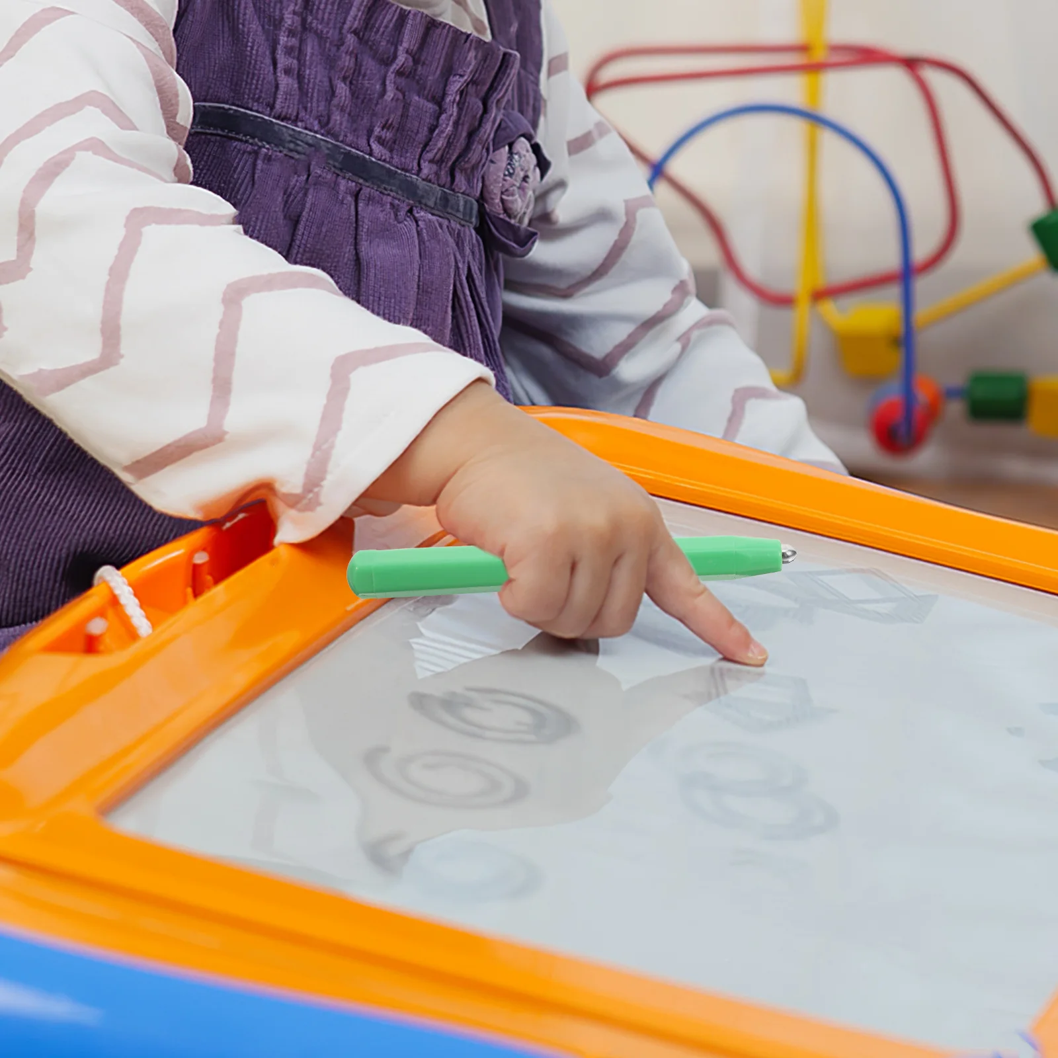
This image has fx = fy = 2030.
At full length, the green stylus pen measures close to 4.8 inches.
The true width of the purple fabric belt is 0.4 inches.
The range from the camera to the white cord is 22.1 inches.
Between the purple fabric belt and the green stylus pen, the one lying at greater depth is the purple fabric belt.
